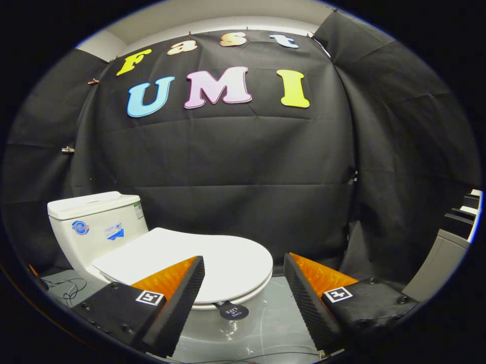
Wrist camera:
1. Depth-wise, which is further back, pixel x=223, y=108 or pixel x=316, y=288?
pixel x=223, y=108
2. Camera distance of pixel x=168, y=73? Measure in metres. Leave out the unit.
0.741
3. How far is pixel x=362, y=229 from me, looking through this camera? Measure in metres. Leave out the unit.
0.694
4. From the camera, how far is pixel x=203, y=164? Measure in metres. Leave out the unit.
0.759
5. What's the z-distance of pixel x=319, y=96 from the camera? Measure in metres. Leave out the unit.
0.756
